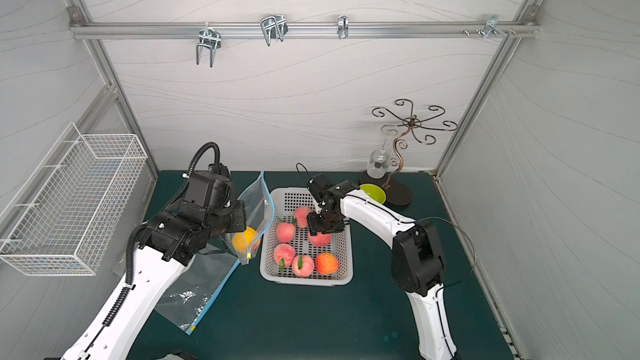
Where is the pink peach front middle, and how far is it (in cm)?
(303, 265), 89.1 cm
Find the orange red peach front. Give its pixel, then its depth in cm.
(326, 263), 90.3 cm
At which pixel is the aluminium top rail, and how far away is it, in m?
(465, 30), 0.801 m
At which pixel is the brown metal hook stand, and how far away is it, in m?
(396, 190), 1.149 m
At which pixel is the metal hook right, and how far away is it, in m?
(491, 26), 0.780 m
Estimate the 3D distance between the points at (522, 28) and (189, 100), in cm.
99.6
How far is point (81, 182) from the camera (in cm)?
77.1
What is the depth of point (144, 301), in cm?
41.6
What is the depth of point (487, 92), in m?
0.968
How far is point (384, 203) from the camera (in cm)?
108.5
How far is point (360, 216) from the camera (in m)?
0.674
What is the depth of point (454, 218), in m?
1.149
